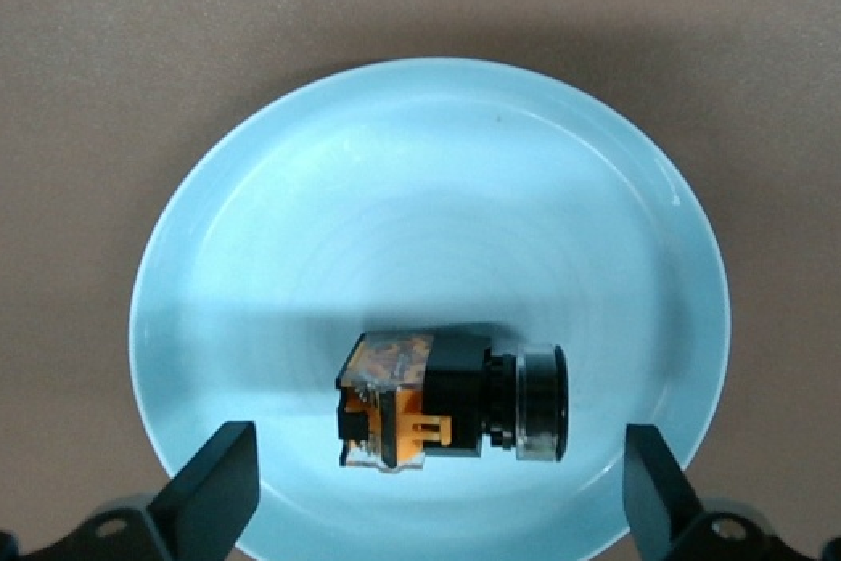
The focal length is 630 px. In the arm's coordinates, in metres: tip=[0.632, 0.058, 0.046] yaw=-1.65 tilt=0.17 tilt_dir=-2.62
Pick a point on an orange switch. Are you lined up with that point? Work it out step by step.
Orange switch: pixel (451, 404)
Going straight down, the gripper lands at: (438, 430)
Offset right in the picture ≈ 0.004 m
Offset up in the picture ≈ 0.007 m
Picture right, in the arm's axes = (cos(yaw), sin(yaw)) = (cos(-1.65), sin(-1.65)) = (-0.079, -0.997)
Picture up, in the arm's axes = (-sin(yaw), cos(yaw)) = (0.997, -0.079)
Move = offset right × picture right + offset up × picture up = 0.004 × (-0.079, -0.997) + 0.007 × (0.997, -0.079) = (0.007, -0.005) m
Target = tip + move = (0.632, 0.058) + (0.007, -0.005) = (0.639, 0.053) m
Distance to move = √(0.007² + (-0.005)²) = 0.009 m
Lined up (within 0.02 m)? 0.009 < 0.02, so yes
